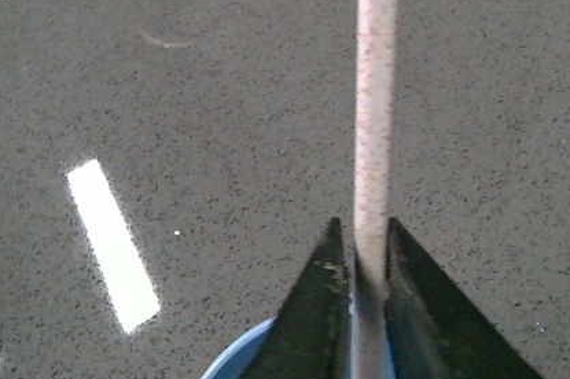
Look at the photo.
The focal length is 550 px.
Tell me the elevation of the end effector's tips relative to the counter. about 16.2 centimetres
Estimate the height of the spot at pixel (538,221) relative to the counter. about 0.0 centimetres
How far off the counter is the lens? about 24.8 centimetres
